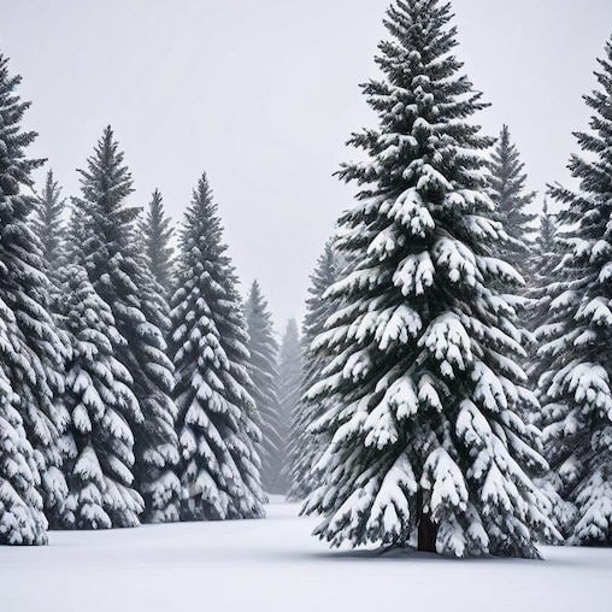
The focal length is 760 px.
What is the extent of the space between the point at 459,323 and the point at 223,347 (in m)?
25.3

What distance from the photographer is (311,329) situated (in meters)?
48.3

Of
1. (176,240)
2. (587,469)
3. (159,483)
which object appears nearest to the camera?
(587,469)

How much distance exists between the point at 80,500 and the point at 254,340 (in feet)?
121

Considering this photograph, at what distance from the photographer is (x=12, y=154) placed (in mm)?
26435

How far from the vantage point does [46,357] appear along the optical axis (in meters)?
26.9

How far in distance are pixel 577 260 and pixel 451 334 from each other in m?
9.79

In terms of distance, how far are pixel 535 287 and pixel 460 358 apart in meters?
20.1

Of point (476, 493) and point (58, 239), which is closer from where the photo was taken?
point (476, 493)

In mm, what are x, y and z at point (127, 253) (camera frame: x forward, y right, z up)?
(35283, -8356, 2447)

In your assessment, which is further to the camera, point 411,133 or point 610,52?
point 610,52

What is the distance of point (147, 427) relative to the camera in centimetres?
3496

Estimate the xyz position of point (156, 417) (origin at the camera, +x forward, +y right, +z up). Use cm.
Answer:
(3533, -696, -516)

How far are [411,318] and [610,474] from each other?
9.71 meters

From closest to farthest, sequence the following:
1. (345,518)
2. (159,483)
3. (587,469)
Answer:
(345,518), (587,469), (159,483)

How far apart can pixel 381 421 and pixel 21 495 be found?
10.7m

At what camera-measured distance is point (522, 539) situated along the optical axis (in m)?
17.7

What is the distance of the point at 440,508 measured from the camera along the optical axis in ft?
55.1

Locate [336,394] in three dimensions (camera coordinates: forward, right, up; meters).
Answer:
(20.03, 0.80, -2.32)

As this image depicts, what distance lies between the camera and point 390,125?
20390 mm

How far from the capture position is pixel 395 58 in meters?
20.5

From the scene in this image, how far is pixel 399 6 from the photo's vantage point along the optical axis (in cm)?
2054

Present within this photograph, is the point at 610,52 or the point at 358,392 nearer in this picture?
the point at 358,392
